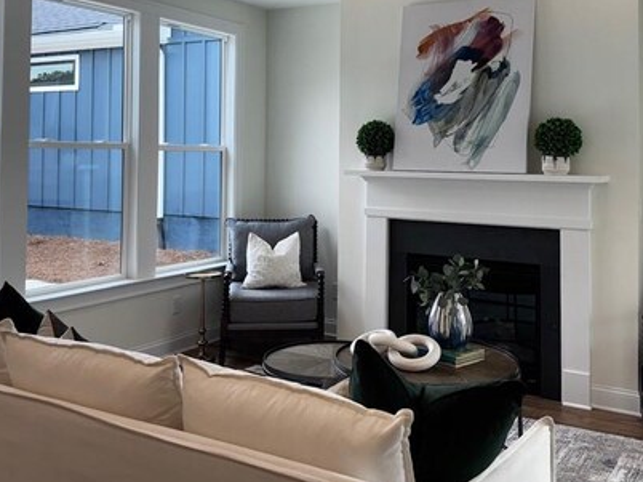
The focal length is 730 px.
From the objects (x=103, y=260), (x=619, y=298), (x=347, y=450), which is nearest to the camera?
(x=347, y=450)

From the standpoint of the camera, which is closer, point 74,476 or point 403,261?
point 74,476

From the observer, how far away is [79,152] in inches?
184

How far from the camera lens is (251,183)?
5959 mm

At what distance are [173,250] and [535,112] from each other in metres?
2.76

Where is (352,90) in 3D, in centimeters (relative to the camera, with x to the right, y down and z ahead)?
(22, -104, 499)

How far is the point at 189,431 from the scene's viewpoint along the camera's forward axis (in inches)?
70.3

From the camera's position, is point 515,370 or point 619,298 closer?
point 515,370

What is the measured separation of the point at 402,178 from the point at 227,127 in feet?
5.65

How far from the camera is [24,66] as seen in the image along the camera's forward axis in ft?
13.6

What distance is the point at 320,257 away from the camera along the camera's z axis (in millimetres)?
5824

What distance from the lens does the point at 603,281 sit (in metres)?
4.19

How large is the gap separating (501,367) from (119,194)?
2898 millimetres

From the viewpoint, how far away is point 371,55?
4896 millimetres

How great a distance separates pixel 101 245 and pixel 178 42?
160 cm

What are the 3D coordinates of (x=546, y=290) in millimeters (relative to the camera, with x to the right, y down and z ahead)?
(1343, 294, 4345)

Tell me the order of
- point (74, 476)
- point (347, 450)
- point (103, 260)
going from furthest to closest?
1. point (103, 260)
2. point (74, 476)
3. point (347, 450)

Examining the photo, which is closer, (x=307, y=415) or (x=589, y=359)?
(x=307, y=415)

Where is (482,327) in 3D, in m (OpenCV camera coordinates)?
(1.03, 0.55, 4.67)

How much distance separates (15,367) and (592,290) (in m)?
3.23

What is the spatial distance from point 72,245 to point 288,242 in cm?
148

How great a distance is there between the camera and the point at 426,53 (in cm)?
461

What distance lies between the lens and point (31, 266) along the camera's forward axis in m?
4.42
